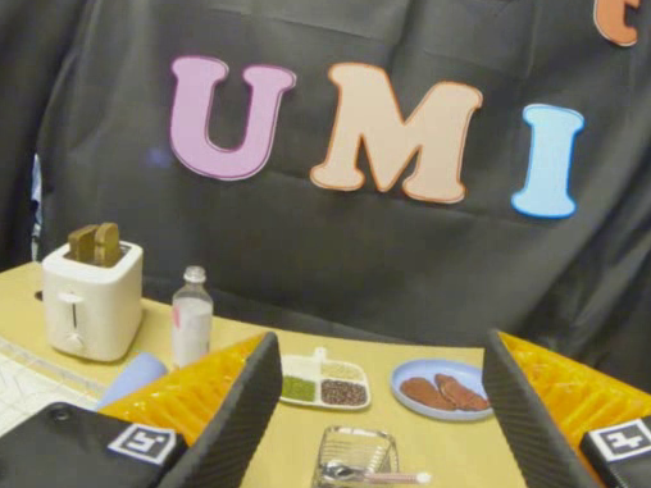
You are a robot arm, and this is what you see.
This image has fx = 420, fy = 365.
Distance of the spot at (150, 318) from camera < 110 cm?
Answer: Yes
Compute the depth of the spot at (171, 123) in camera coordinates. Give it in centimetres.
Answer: Approximately 94.1 cm
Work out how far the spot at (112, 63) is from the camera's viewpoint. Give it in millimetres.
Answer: Approximately 923 mm
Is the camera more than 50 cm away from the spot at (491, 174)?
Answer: Yes
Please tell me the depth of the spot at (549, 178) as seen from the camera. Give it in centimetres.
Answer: Approximately 87.5 cm
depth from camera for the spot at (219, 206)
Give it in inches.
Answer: Approximately 37.9 in
